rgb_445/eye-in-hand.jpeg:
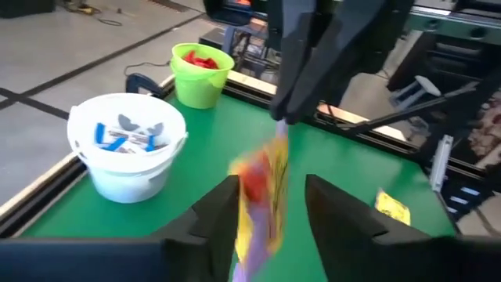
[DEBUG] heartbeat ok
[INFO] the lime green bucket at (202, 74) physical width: 0.128 meters
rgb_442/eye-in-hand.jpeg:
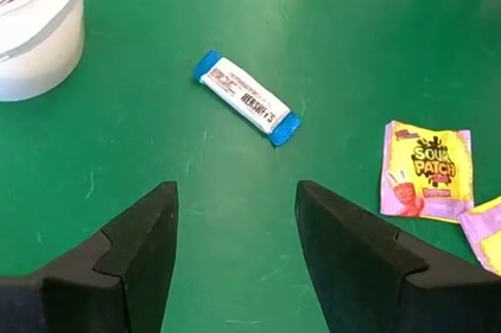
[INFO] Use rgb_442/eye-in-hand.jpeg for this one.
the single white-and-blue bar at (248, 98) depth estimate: 0.310 meters
